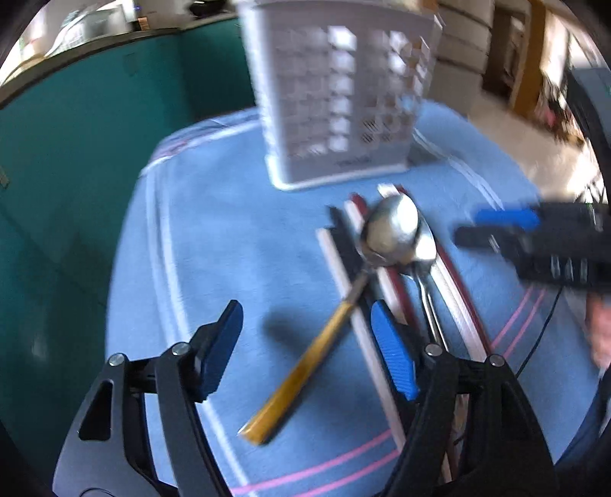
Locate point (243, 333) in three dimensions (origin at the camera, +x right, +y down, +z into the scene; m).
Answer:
(-0.037, 0.053, 0.128)

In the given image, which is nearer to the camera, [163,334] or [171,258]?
[163,334]

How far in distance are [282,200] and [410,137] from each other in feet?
0.457

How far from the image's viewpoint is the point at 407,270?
0.490 feet

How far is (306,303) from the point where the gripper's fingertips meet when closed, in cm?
0.9

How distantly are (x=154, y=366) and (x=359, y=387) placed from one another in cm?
10.0

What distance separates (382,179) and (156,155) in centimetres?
28.2

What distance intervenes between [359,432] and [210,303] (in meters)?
0.118

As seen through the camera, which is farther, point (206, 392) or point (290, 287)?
point (290, 287)

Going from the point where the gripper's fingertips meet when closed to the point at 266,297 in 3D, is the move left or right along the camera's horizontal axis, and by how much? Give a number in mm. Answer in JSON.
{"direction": "left", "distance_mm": 24}

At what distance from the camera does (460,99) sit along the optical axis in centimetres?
141.6

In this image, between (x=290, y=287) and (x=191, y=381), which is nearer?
(x=191, y=381)

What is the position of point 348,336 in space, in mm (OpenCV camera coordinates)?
(25, 53, 126)

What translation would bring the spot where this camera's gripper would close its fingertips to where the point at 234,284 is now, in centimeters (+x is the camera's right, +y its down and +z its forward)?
(-4.6, -0.8, 1.7)

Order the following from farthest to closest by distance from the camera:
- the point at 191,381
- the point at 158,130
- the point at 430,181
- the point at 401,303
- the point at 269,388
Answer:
the point at 158,130, the point at 430,181, the point at 401,303, the point at 269,388, the point at 191,381

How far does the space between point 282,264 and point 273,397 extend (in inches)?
3.37

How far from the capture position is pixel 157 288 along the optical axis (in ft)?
0.477

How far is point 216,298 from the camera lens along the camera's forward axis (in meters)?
0.142

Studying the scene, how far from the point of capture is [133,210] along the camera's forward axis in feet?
0.644

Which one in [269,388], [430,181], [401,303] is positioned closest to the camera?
[269,388]

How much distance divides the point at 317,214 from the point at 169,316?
0.437ft

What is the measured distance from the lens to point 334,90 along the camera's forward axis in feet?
0.477

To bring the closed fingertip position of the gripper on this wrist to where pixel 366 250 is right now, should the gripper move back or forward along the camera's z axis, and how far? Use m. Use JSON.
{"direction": "forward", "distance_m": 0.026}

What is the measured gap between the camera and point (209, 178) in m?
0.215

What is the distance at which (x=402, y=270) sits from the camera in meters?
0.150

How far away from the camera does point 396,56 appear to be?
0.125 metres

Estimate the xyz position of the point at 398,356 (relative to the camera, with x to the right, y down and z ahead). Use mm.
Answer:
(36, 44, 80)
